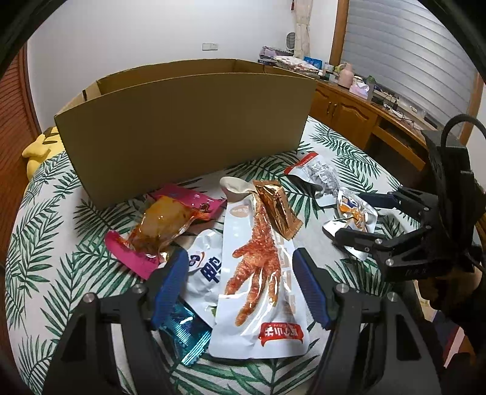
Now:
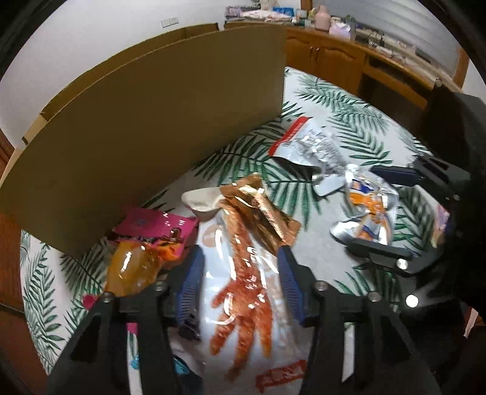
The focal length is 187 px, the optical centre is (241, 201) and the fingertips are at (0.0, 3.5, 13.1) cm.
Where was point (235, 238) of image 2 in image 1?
[257, 215]
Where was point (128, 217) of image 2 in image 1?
[163, 189]
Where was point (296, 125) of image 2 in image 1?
[307, 157]
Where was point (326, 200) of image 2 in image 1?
[323, 211]
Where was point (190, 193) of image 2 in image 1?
[228, 178]
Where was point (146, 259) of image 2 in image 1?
[182, 212]
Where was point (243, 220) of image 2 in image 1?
[264, 205]
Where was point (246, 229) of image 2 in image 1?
[266, 212]
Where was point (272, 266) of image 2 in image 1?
[280, 242]
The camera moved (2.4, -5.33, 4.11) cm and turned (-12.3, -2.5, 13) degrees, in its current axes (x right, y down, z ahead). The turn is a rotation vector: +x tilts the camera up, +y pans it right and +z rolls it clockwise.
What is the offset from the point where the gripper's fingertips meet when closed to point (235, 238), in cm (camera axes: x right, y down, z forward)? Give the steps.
Match in image 1: (257, 215)
Lens distortion: small
Without the rotation = (257, 215) rotated by (12.3, 2.5, -13) degrees = (264, 170)
Parallax in y = 170 - 238 = -68 px
Pixels from centre = 170 - 201 = -31 px
Depth = (focal length * move down - pixels from centre * move ahead) / parallax = (187 * (-5.33) - (-31) * 4.11) / (-68) = (-996.71 - (-127.41)) / (-68) = -869.3 / (-68) = 12.8 cm
Right of the camera = (x - centre x) * depth / focal length = (235 - 241) * 12.8 / 187 = -0.4 cm
Down from the camera = (y - centre y) * depth / focal length = (238 - 201) * 12.8 / 187 = 2.5 cm
From the fingertips = (right, down, depth) - fingertips = (-0.4, 2.5, 12.8) - (0.0, 3.5, 13.1) = (-0.4, -1.0, -0.3) cm
Is that point where the fingertips would close? yes
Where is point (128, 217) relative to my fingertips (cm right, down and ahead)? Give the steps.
Match in image 1: (163, 189)
Lens distortion: significant, but it mostly cancels in the depth
Without the rotation = (163, 189) rotated by (12.3, 2.5, -13) degrees = (165, 166)
Parallax in y = 166 - 217 = -51 px
Pixels from centre = 166 - 201 = -35 px
Depth = (focal length * move down - pixels from centre * move ahead) / parallax = (187 * (-5.33) - (-35) * 4.11) / (-51) = (-996.71 - (-143.85)) / (-51) = -852.86 / (-51) = 16.7 cm
Right of the camera ~ -11.7 cm
Down from the camera ~ 1.6 cm
From the fingertips = (right, down, depth) - fingertips = (-11.7, 1.6, 16.7) - (0.0, 3.5, 13.1) = (-11.7, -1.9, 3.6) cm
Is that point where the fingertips would close? no
